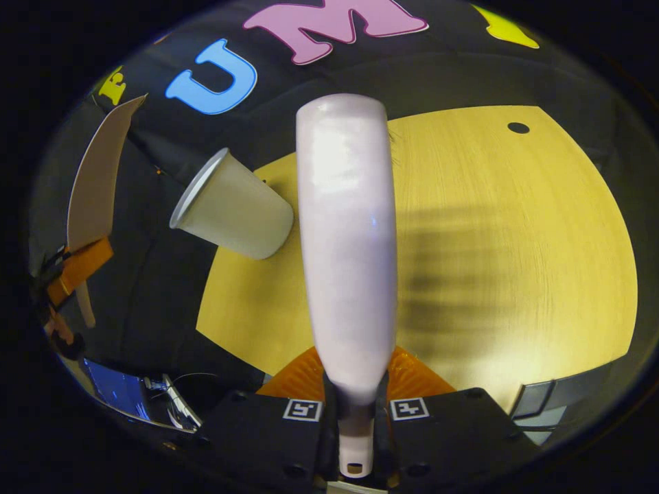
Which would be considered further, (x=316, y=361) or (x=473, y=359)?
(x=473, y=359)

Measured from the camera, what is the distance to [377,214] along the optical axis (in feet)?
0.249

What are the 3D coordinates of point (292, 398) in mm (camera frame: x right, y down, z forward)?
(-17, 68, 68)

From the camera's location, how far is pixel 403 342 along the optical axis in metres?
0.257

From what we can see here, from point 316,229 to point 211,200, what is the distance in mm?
369

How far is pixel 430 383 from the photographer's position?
71 millimetres

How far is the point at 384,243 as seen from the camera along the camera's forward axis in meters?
0.079

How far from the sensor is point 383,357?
84mm

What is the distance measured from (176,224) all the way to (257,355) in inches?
14.25

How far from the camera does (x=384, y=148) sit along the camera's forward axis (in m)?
0.076

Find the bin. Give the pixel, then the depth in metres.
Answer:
(230, 206), 0.393 metres

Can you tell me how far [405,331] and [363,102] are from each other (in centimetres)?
28.9

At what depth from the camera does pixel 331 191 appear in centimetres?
7.5

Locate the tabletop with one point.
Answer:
[526,226]

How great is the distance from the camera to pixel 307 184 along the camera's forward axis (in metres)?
0.080

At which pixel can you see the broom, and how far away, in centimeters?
[347,234], 7.6 centimeters

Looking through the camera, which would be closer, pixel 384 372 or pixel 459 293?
pixel 384 372

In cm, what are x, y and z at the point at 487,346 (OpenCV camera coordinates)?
(18.6, 13.5, 18.6)

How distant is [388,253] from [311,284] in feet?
0.108

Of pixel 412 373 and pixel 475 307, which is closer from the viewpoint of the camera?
pixel 412 373
